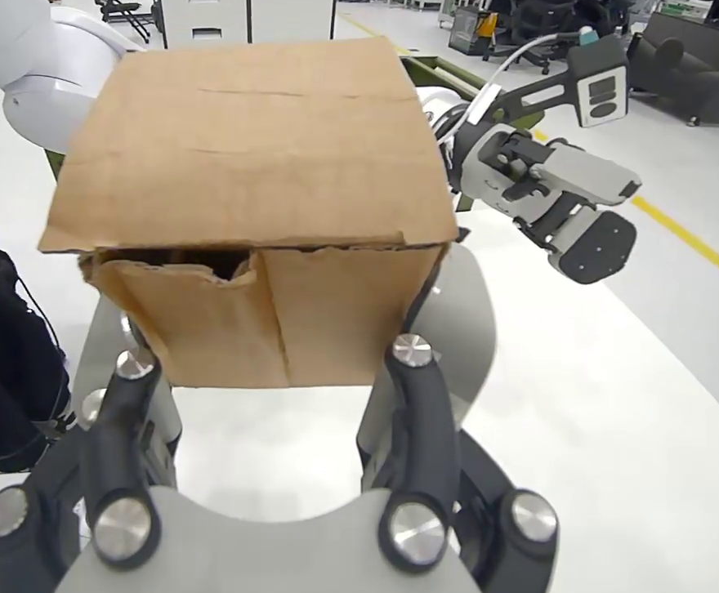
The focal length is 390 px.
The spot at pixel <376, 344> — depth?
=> The range from the camera to the spot at pixel <376, 344> is 0.103 m.
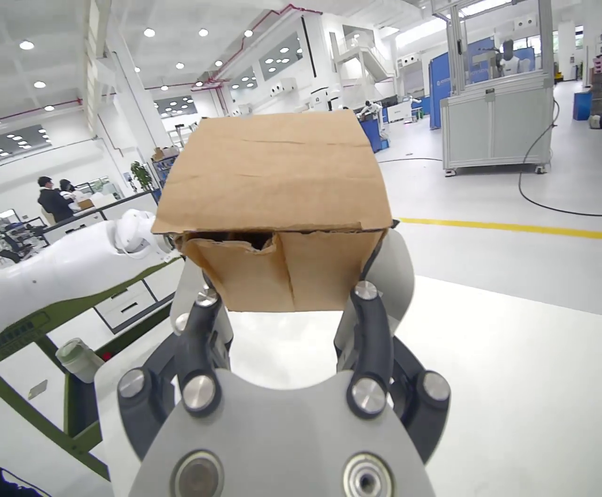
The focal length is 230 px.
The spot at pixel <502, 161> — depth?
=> The range from the camera to the spot at pixel <502, 161> is 2.184 m.
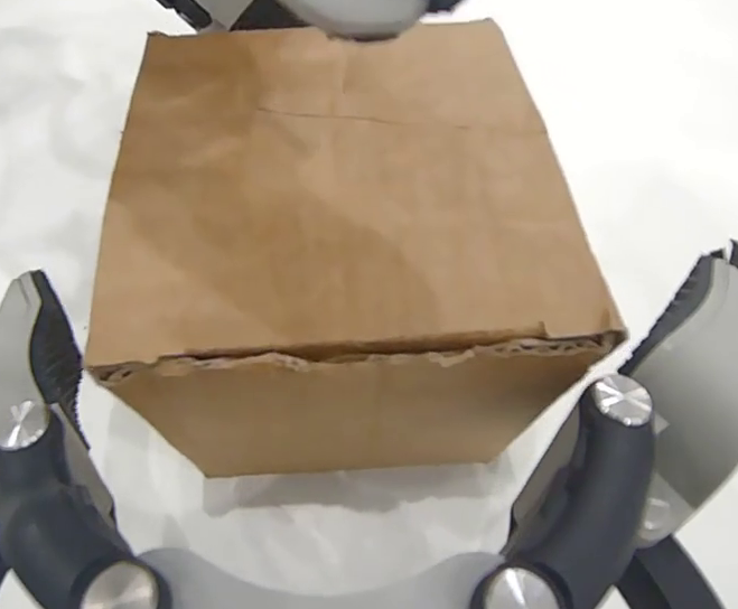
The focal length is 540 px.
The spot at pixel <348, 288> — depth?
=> The range from the camera to the spot at pixel <348, 288> is 0.090 m.
